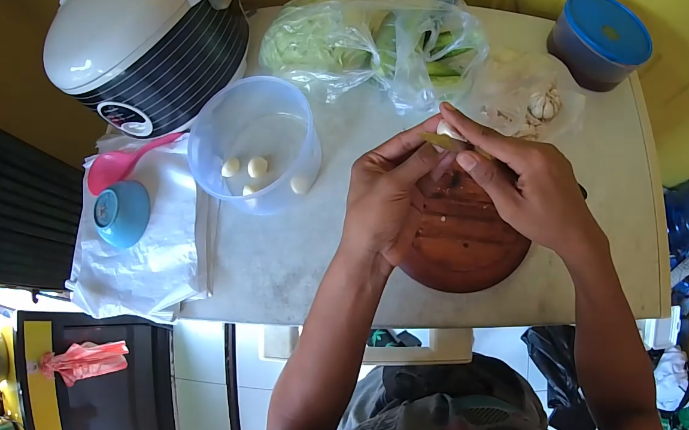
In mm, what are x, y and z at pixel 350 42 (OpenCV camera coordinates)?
(-1, -192, 378)

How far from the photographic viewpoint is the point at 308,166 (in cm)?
46.5

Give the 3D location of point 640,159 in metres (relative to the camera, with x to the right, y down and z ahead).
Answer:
(0.447, -0.105, 0.430)

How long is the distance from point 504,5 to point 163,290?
0.724m

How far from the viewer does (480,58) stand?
44.0cm

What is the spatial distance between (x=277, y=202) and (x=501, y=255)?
0.285 m

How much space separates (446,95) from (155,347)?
1.324 m

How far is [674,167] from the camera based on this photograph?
38.64 inches

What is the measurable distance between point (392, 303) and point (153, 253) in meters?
0.340

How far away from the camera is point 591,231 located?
0.829ft

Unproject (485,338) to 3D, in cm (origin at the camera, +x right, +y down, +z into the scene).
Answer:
(52.8, 46.5, 126.6)

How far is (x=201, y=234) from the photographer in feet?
1.561

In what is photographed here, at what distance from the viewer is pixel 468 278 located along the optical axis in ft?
1.332

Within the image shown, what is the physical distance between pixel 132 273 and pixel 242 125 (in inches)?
10.36

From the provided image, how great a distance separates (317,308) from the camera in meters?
0.323

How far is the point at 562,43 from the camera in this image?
44.3cm

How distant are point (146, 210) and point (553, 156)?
519mm

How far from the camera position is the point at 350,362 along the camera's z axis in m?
0.327
